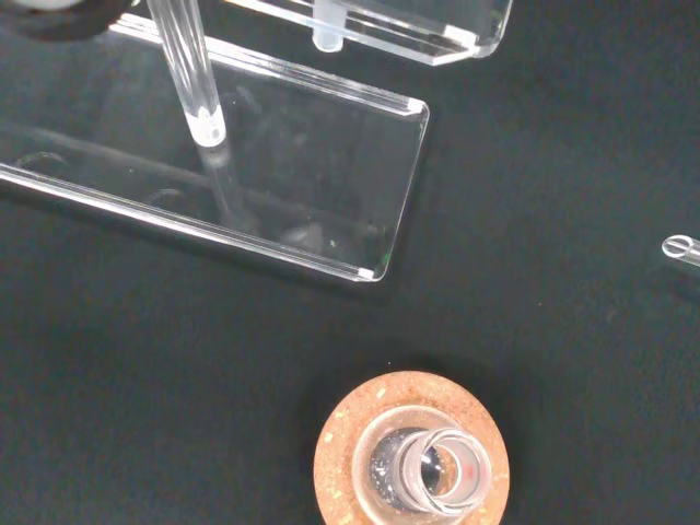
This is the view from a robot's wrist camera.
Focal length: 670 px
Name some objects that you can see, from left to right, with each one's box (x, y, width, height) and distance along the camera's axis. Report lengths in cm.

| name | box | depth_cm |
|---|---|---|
| clear glass tube | [148, 0, 78, 148] | 22.7 |
| round cork ring | [314, 372, 196, 153] | 26.0 |
| clear glass tube | [352, 406, 139, 119] | 21.1 |

